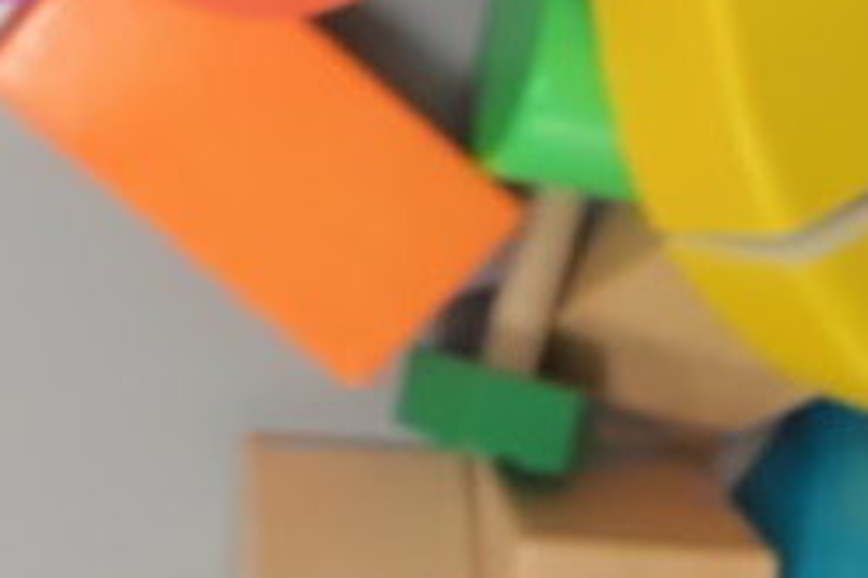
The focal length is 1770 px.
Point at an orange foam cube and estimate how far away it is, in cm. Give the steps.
Position in the image: (239, 131)
Opposite edges: (173, 238), (332, 43)
Size in pixels = √((332 - 173)² + (238 - 43)²) = 252 px
Real size ≈ 4.4 cm
Depth = focal length · real size / size in pixels = 1770 · 4.4 / 252 = 30.9 cm
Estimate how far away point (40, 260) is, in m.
0.332
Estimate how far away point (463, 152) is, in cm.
32.8
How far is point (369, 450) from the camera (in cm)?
34.6
